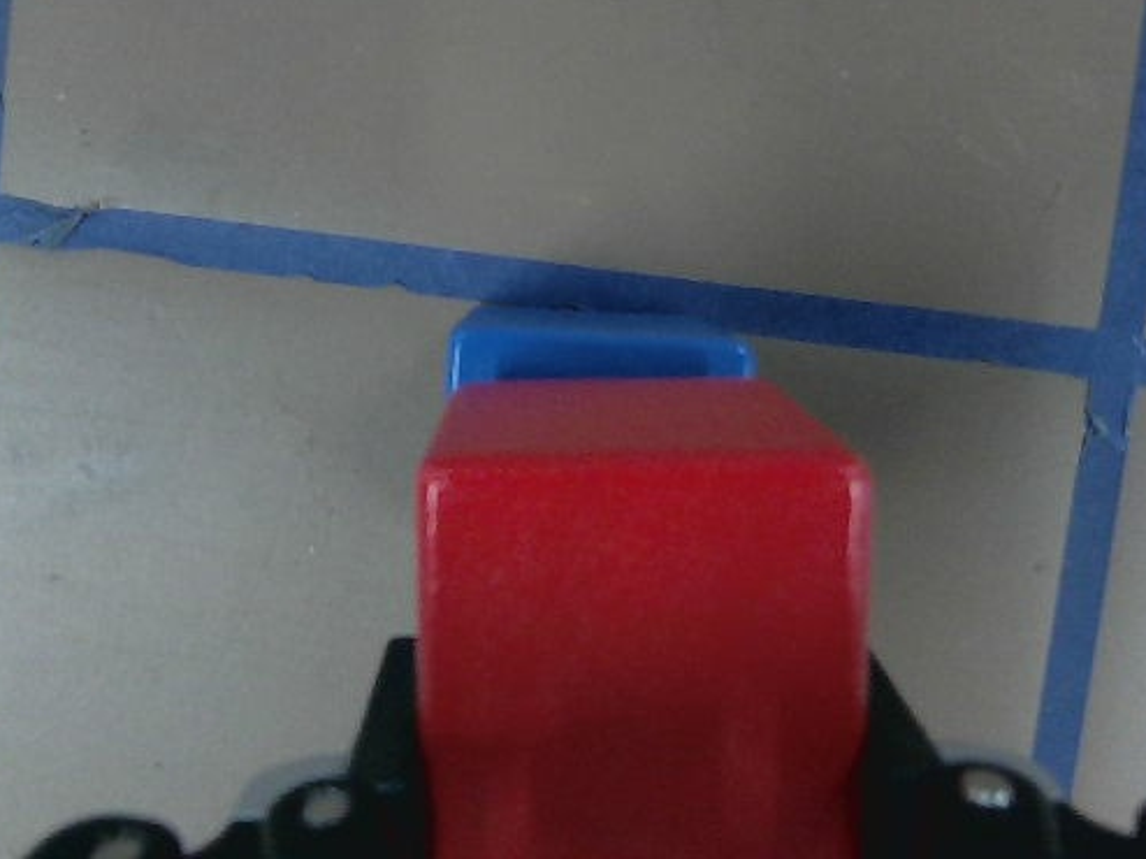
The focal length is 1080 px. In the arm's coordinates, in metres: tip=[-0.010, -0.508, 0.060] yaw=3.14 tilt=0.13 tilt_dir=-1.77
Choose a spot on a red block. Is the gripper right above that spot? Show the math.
Red block: at (641, 604)
Where the gripper would land: (619, 690)
Error right in the picture ≈ -0.001 m
Error up in the picture ≈ 0.024 m
Picture right, in the arm's axes = (cos(yaw), sin(yaw)) = (cos(3.14), sin(3.14)) = (-1.000, 0.002)
Picture up, in the arm's axes = (-sin(yaw), cos(yaw)) = (-0.002, -1.000)
Move = error right × picture right + error up × picture up = -0.001 × (-1.000, 0.002) + 0.024 × (-0.002, -1.000) = (0.001, -0.024) m
Goal = tip + move = (-0.010, -0.508) + (0.001, -0.024) = (-0.009, -0.532) m
Length of the move = √(0.001² + (-0.024)²) = 0.024 m
Lined up (within 0.02 m)? 0.024 ≥ 0.02, so no
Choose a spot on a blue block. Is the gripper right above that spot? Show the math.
Blue block: at (597, 349)
Where the gripper would land: (619, 690)
Error right in the picture ≈ -0.001 m
Error up in the picture ≈ 0.050 m
Picture right, in the arm's axes = (cos(yaw), sin(yaw)) = (cos(3.14), sin(3.14)) = (-1.000, 0.002)
Picture up, in the arm's axes = (-sin(yaw), cos(yaw)) = (-0.002, -1.000)
Move = error right × picture right + error up × picture up = -0.001 × (-1.000, 0.002) + 0.050 × (-0.002, -1.000) = (0.001, -0.050) m
Goal = tip + move = (-0.010, -0.508) + (0.001, -0.050) = (-0.009, -0.558) m
Length of the move = √(0.001² + (-0.050)²) = 0.050 m
Lined up (within 0.02 m)? 0.050 ≥ 0.02, so no
